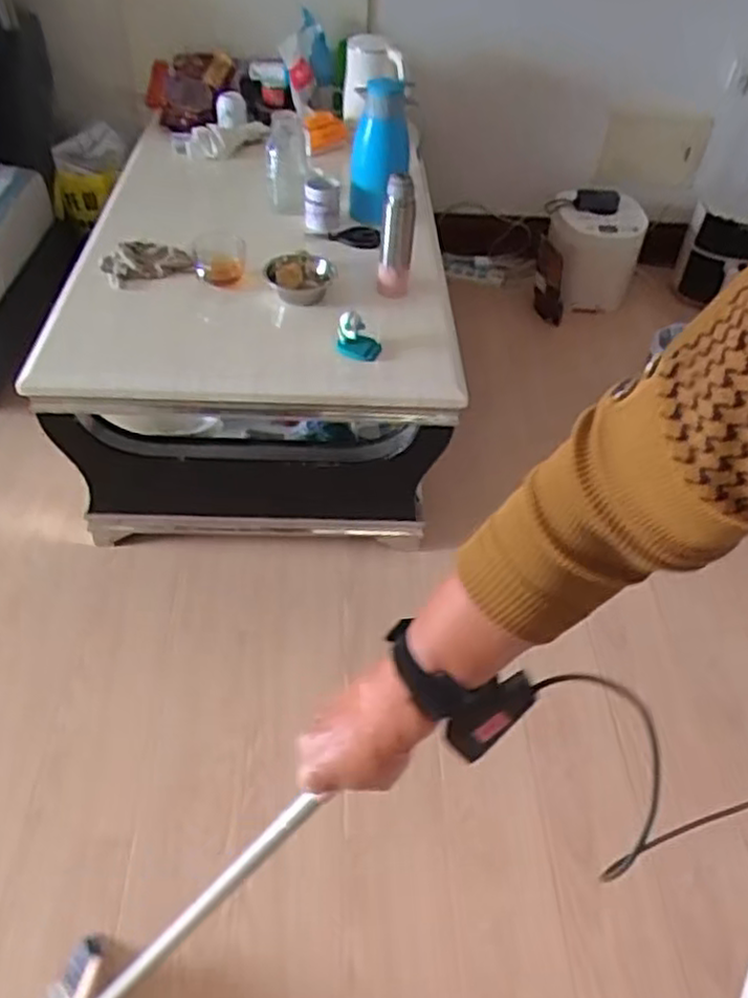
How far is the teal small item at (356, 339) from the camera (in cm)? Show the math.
Endpoints: (354, 311), (354, 360)
Real size ≈ 9.0 cm
Size in the image = 360 - 311 = 49 px
Focal length ≈ 750 px
Depth = focal length × real size / size in the image = 750 × 9.0 / 49 = 137.8 cm
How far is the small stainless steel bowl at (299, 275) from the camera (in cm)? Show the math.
Endpoints: (264, 273), (334, 273)
Real size ≈ 14.3 cm
Size in the image = 334 - 264 = 70 px
Depth = focal length × real size / size in the image = 750 × 14.3 / 70 = 153.2 cm
